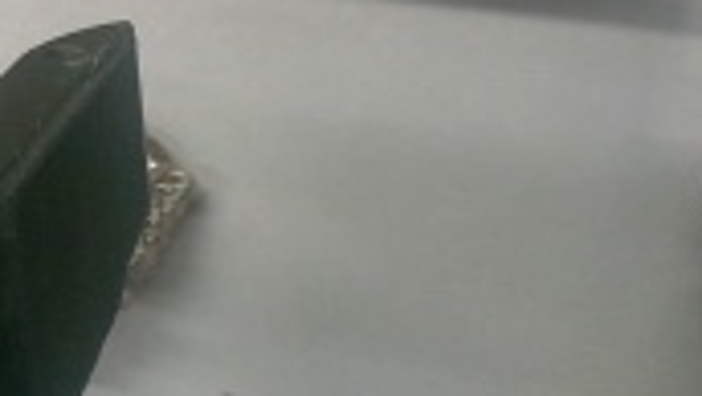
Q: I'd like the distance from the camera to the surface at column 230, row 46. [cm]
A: The surface at column 230, row 46 sits about 13.5 cm away.
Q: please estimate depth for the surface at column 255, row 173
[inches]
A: 5.0 in from the camera.
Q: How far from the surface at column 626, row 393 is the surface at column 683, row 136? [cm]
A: Just about 3.4 cm.
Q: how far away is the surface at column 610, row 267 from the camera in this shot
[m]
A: Estimated at 0.115 m.
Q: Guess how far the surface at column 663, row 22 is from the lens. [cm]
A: The depth is 12.2 cm.
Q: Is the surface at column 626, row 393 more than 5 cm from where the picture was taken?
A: Yes
